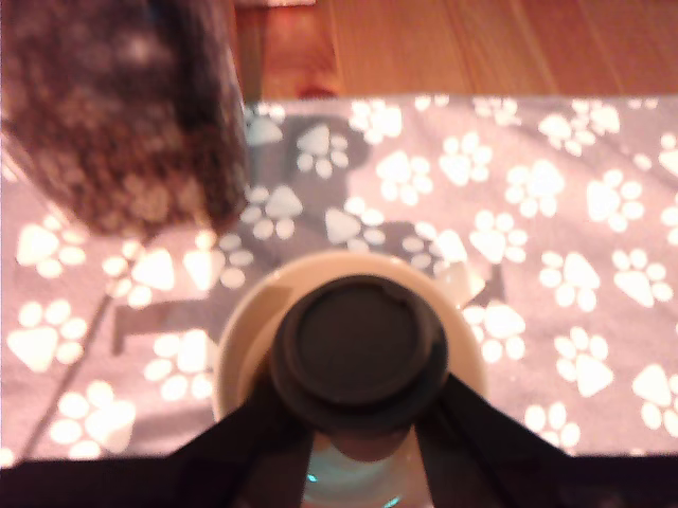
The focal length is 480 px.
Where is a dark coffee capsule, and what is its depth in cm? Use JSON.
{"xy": [359, 355], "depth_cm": 8.7}
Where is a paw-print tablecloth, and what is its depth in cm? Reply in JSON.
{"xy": [550, 232], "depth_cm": 26.1}
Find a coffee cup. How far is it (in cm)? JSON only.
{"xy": [238, 355], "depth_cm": 15.3}
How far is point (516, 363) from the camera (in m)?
0.228
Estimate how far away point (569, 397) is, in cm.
22.4
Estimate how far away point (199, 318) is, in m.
0.222
